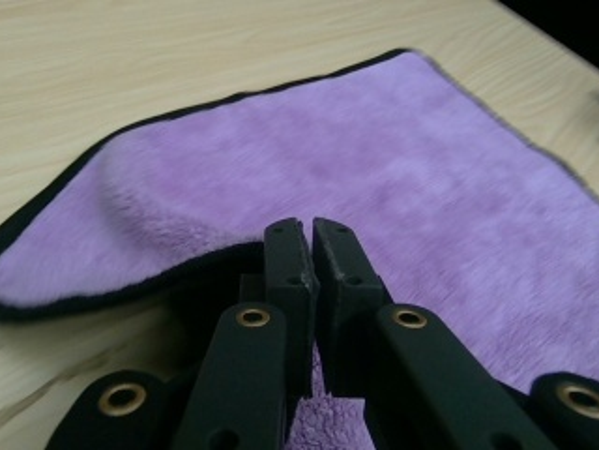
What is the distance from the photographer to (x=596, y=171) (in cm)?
35.9

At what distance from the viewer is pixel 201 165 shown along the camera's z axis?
21.7 cm

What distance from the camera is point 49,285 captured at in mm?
149

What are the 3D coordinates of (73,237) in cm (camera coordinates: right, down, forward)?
(-9.6, 0.5, 16.6)

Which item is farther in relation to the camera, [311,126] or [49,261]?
[311,126]

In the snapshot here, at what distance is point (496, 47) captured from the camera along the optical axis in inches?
17.85

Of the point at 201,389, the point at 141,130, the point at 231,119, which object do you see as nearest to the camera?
the point at 201,389

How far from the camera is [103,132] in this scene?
0.211 metres

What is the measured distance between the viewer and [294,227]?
110 millimetres

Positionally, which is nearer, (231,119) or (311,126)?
(231,119)

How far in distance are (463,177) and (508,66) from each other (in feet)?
0.725

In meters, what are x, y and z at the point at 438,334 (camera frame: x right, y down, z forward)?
(0.023, 0.018, 0.070)

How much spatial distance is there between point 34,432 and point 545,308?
0.836ft

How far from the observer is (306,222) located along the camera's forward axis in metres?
0.219

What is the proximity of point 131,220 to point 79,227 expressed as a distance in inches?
0.91

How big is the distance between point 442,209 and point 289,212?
105mm

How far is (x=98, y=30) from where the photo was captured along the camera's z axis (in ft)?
0.854

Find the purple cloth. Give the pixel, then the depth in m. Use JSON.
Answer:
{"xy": [437, 169], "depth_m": 0.283}
